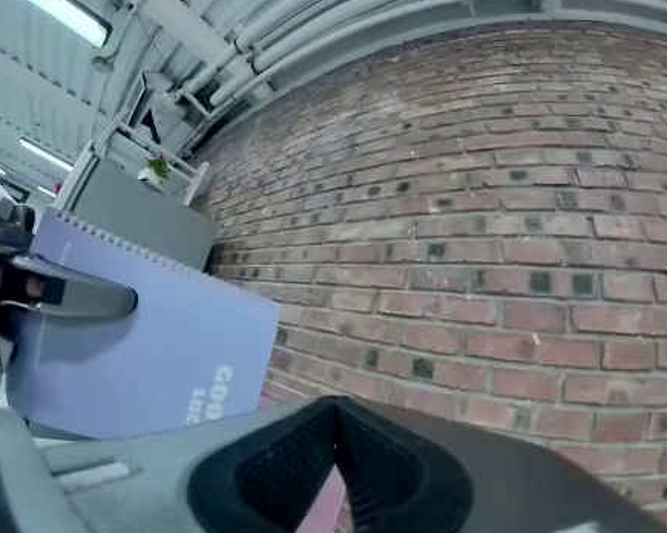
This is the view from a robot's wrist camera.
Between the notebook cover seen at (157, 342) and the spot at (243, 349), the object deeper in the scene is the spot at (243, 349).
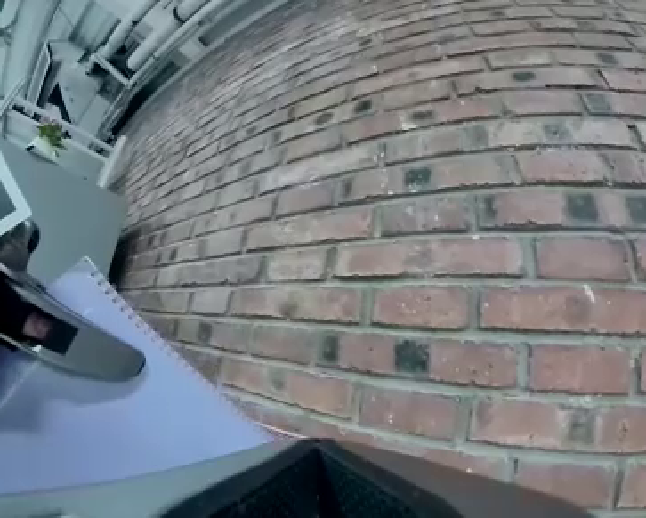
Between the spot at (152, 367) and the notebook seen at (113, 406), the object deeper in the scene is the spot at (152, 367).
